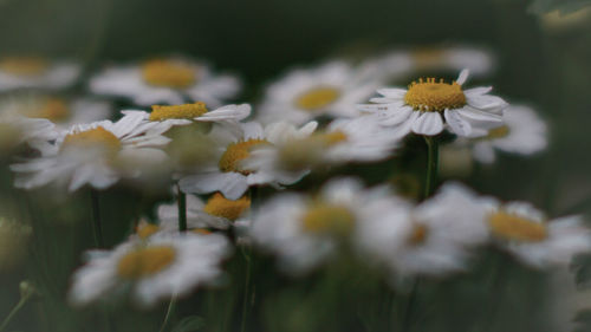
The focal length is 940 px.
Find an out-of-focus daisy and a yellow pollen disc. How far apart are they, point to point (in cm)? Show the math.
Out-of-focus daisy: pixel (150, 268), depth: about 12.2 cm
Yellow pollen disc: pixel (145, 261), depth: about 12.3 cm
Difference across the image: about 0.1 cm
Depth difference = 12.3 - 12.2 = 0.1 cm
Total distance = sqrt(difference across the image^2 + depth difference^2) = sqrt(0.1^2 + 0.1^2) = 0.1 cm
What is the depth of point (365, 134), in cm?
13.7
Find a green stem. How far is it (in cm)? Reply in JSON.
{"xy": [432, 166], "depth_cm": 13.7}
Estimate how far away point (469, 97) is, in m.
0.150
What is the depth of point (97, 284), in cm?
12.0
